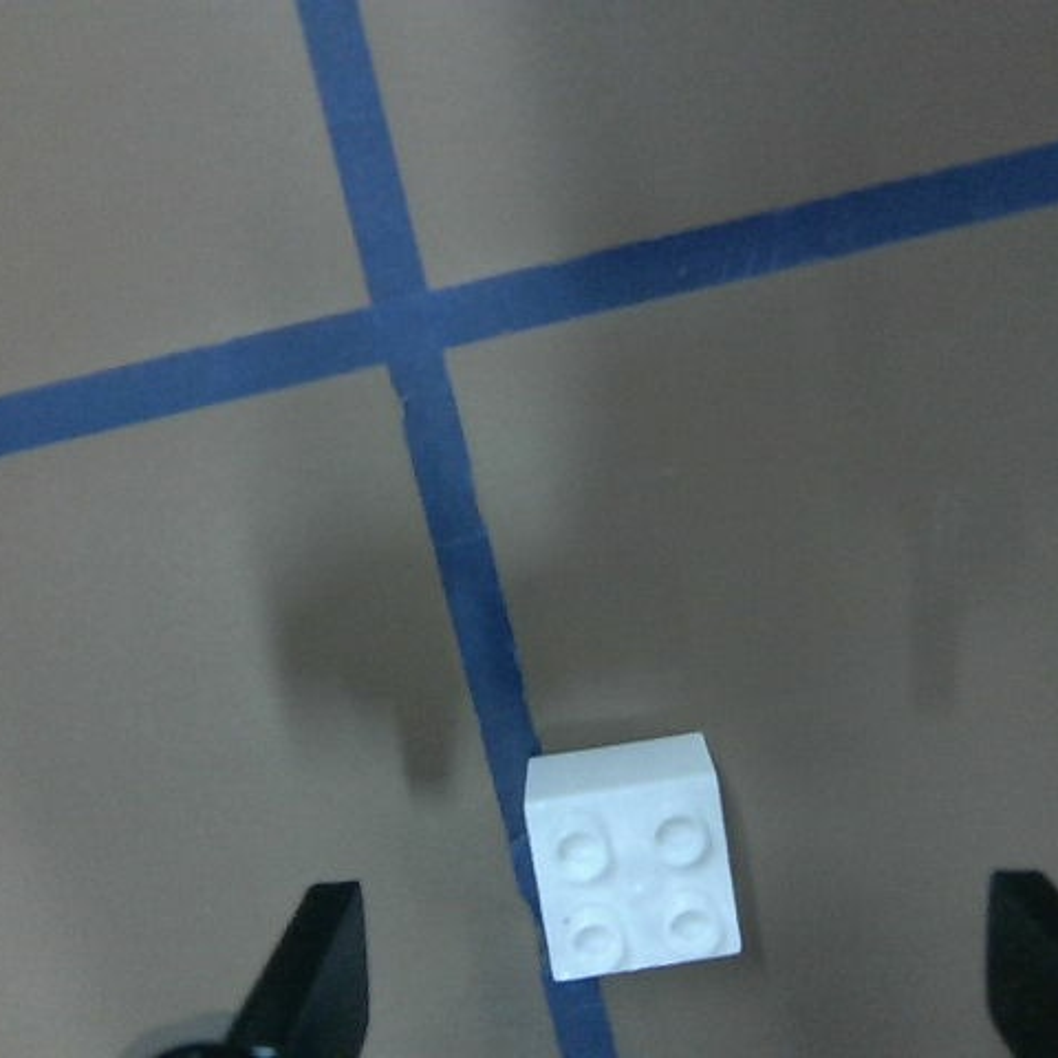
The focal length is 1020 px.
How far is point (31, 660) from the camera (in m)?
0.18
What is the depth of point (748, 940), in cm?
19.1
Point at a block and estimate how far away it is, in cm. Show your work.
Pixel: (624, 827)
Edges: (613, 747), (647, 965)
Apparent span = sqrt((647 - 613)^2 + (965 - 747)^2) = 221 px
True span: about 3.6 cm
Depth = focal length * true span / apparent span = 1020 * 3.6 / 221 = 16.6 cm
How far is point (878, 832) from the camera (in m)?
0.19
